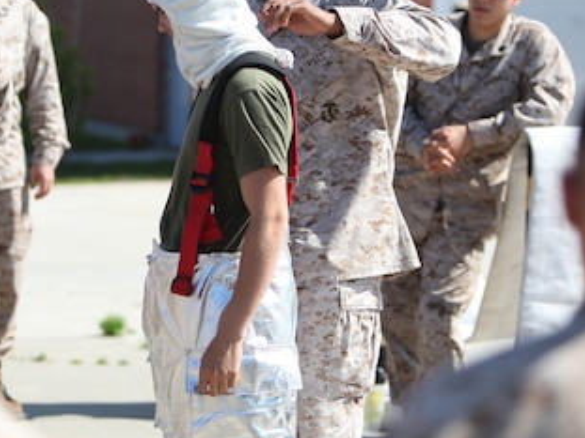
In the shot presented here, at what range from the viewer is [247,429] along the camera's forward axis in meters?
4.85

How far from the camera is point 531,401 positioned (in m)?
2.26

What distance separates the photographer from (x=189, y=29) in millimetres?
4924

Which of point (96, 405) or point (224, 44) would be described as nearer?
point (224, 44)

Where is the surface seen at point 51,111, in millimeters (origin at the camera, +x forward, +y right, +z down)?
(8761, -1125, -501)

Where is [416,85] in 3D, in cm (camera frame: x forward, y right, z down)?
(783, 51, -55)

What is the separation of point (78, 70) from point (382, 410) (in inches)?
378

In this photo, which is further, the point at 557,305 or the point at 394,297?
the point at 394,297

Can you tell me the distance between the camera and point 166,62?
19.1 metres

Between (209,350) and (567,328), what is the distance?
2461mm

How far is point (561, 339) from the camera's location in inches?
92.8

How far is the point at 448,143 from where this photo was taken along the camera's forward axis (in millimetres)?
7420

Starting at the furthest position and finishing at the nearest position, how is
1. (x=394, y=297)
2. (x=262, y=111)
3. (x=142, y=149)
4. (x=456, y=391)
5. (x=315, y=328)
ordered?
1. (x=142, y=149)
2. (x=394, y=297)
3. (x=315, y=328)
4. (x=262, y=111)
5. (x=456, y=391)

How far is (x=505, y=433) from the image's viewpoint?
226 centimetres

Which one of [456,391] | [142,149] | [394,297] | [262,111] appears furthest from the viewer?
[142,149]

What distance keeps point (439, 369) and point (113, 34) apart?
42.8ft

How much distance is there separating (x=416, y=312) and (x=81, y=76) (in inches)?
402

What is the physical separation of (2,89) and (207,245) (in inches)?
121

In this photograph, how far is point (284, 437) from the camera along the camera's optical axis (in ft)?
16.2

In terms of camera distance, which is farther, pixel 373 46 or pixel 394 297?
pixel 394 297

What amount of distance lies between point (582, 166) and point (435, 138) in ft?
16.6

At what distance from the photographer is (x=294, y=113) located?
504 centimetres

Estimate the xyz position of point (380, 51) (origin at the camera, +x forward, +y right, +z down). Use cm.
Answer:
(561, 26, -50)
